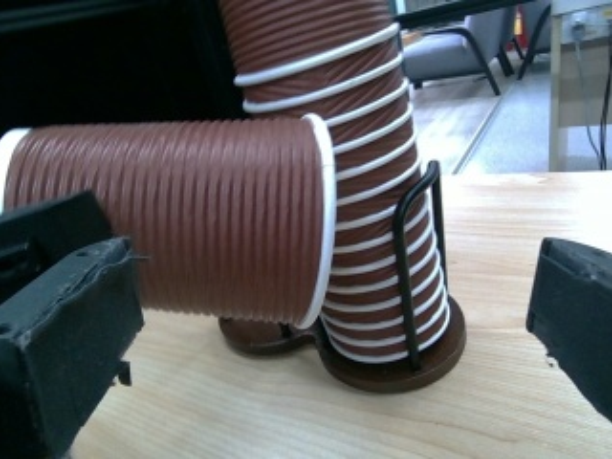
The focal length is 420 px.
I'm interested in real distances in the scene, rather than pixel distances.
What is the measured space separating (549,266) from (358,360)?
20.0 centimetres

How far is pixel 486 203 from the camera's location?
1.443 feet

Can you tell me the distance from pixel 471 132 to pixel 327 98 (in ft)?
8.150

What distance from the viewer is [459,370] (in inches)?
10.52

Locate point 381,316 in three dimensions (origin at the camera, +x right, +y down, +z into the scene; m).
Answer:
(0.044, 0.051, 0.245)

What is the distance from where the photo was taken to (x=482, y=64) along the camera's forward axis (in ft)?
9.747

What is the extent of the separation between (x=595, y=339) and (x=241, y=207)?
0.120 meters

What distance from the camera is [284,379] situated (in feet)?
0.976

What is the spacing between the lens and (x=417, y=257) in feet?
0.782

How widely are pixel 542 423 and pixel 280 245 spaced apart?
180 mm

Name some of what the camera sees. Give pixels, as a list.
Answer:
- wire holder (393,368)

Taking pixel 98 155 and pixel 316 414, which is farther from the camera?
pixel 316 414

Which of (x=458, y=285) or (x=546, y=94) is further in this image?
(x=546, y=94)

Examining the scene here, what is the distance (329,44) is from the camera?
182 mm

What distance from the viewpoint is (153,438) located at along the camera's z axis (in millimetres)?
279

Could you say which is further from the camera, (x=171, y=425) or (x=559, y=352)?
(x=171, y=425)

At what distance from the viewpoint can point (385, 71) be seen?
195mm

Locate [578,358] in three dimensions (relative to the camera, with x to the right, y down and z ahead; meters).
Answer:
(0.053, 0.025, 0.080)
